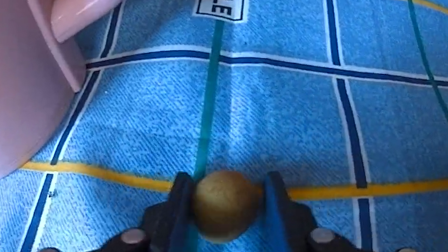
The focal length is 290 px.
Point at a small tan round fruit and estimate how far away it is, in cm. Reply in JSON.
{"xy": [226, 202], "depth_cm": 10.0}
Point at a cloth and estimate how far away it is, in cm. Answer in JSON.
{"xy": [329, 82], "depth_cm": 16.5}
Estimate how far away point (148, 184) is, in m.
0.123
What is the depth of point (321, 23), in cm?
18.6
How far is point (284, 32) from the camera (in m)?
0.182
